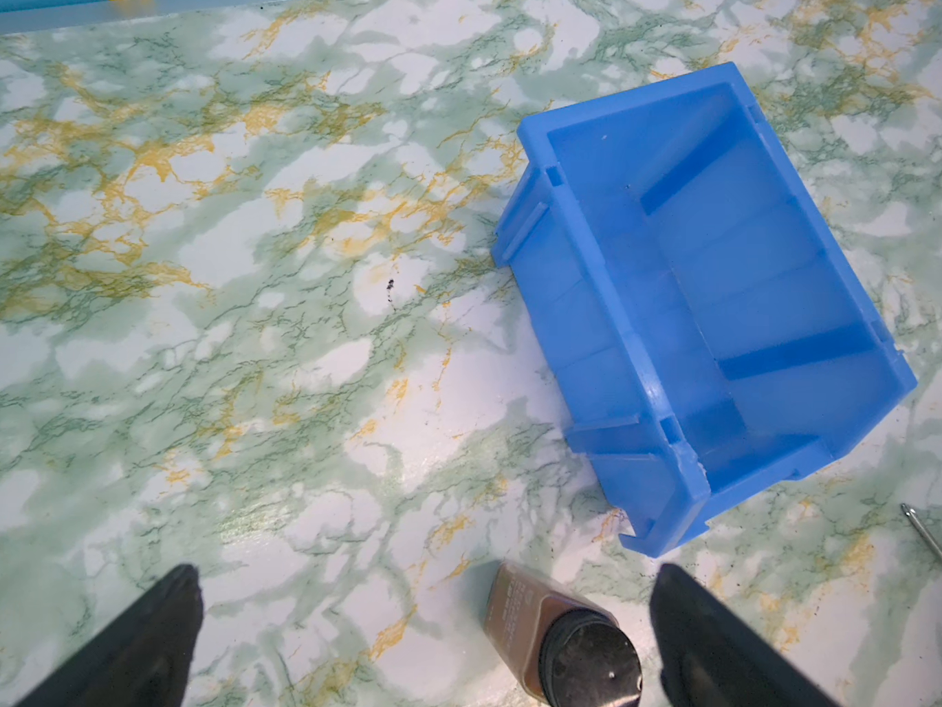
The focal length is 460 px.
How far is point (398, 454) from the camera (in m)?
0.310
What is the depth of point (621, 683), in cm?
20.0
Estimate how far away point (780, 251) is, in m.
0.289
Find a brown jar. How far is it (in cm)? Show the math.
Position in the image: (562, 643)
Endpoints: (528, 692), (594, 604)
Size in pixels = √((594 − 528)² + (692 − 604)²) = 110 px
Physical size ≈ 4.8 cm
Distance = focal length × physical size ÷ size in pixels = 460 × 4.8 ÷ 110 = 20.1 cm
